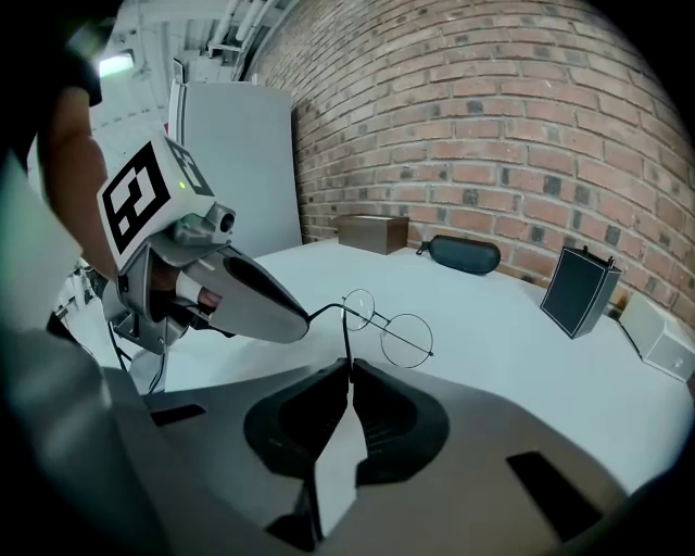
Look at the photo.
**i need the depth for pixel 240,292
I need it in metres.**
About 0.100 metres.

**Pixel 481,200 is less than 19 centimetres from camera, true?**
No.

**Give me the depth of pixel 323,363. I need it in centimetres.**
About 16.7 centimetres.

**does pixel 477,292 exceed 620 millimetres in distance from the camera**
No.

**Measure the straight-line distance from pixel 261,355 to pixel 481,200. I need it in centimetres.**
About 53.8 centimetres.

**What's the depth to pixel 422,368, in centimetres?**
About 15.2 centimetres.

